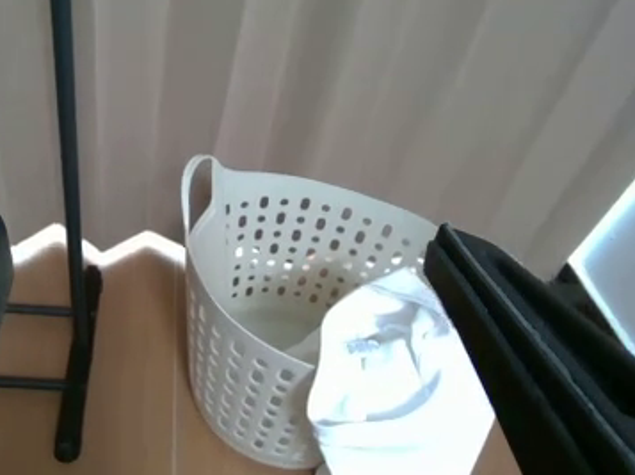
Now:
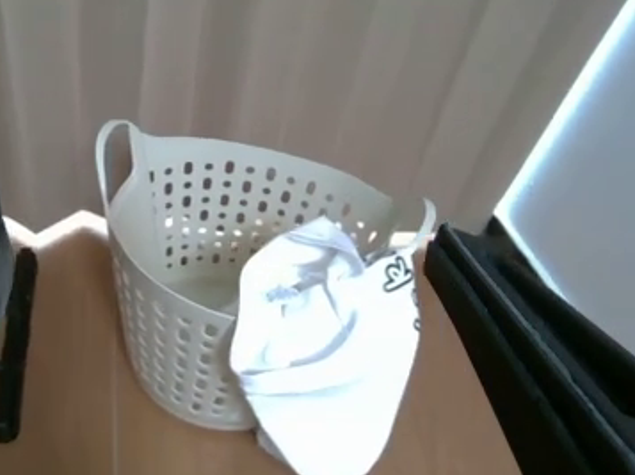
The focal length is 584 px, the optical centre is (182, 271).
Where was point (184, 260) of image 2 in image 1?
[249, 291]
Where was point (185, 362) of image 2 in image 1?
[254, 401]
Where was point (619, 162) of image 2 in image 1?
out of view
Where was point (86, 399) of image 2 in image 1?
[146, 423]
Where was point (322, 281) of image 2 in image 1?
[405, 337]
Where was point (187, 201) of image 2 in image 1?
[259, 234]
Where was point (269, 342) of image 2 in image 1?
[348, 395]
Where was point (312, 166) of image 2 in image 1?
[390, 209]
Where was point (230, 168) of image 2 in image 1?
[305, 204]
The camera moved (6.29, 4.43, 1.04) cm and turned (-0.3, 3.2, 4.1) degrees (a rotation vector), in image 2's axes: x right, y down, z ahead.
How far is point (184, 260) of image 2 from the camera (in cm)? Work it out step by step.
In image 1: (249, 291)
Lens distortion: small
Corrected for the turn = (249, 291) rotated by (0.3, -3.2, -4.1) degrees = (217, 284)
Shift in x = 217 - 184 = 33 px
Pixels from centre = 217 - 182 = 35 px
Depth = (focal length × move right - pixels from centre × move ahead) / shift = (584 × 6.29 - 35 × 1.04) / 33 = (3673.36 - 36.4) / 33 = 3636.96 / 33 = 110.2 cm
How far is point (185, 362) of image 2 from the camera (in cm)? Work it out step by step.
In image 1: (254, 401)
Lens distortion: small
Corrected for the turn = (254, 401) rotated by (0.3, -3.2, -4.1) degrees = (230, 393)
Shift in x = 230 - 185 = 45 px
Pixels from centre = 230 - 182 = 48 px
Depth = (focal length × move right - pixels from centre × move ahead) / shift = (584 × 6.29 - 48 × 1.04) / 45 = (3673.36 - 49.92) / 45 = 3623.44 / 45 = 80.5 cm
